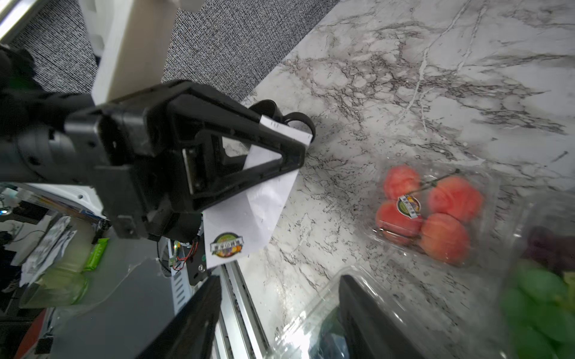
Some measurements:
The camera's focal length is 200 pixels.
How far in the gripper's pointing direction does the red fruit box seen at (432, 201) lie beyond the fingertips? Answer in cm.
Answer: 11.4
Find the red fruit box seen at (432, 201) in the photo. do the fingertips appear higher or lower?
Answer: lower
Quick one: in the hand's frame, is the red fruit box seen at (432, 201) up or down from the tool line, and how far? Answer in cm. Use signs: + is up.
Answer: -2.9
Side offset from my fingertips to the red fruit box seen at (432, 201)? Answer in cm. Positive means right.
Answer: 15.7
